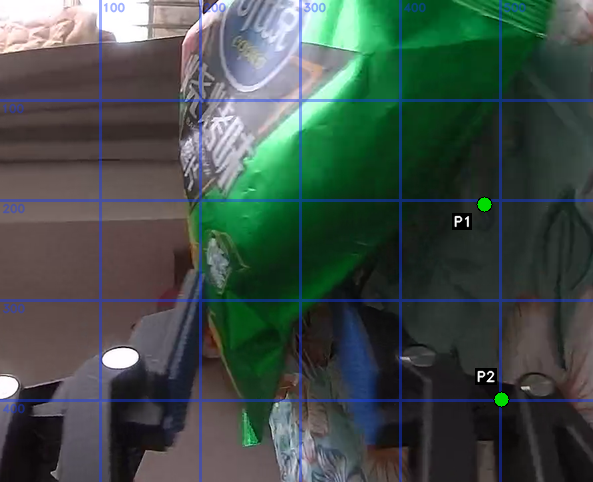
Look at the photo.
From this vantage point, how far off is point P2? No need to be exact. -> It's about 0.08 m away.
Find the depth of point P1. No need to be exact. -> Point P1 sits about 0.11 m away.
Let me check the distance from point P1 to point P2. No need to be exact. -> About 0.05 m apart.
